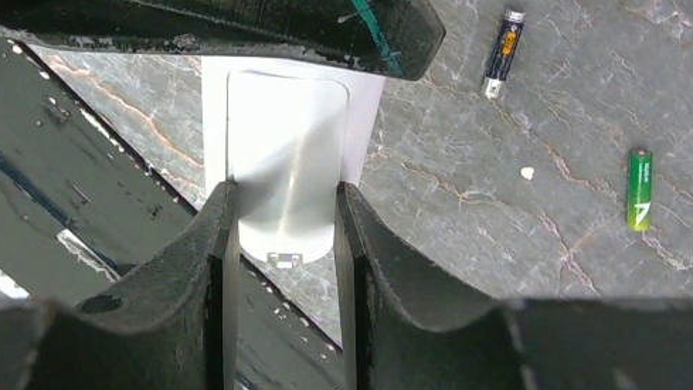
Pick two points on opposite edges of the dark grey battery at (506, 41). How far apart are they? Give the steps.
Real span: about 4.2 cm
Edge pixels: (488, 96), (517, 12)
Span in the image = sqrt((517 - 488)^2 + (96 - 12)^2) = 89 px
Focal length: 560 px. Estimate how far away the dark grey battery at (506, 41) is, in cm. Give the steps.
Depth = focal length * real span / span in the image = 560 * 4.2 / 89 = 26.4 cm
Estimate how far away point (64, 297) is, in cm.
33.3
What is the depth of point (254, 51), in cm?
10.4
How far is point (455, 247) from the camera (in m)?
0.307
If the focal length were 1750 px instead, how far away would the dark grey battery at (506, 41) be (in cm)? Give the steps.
Depth = focal length * real span / span in the image = 1750 * 4.2 / 89 = 82.6 cm
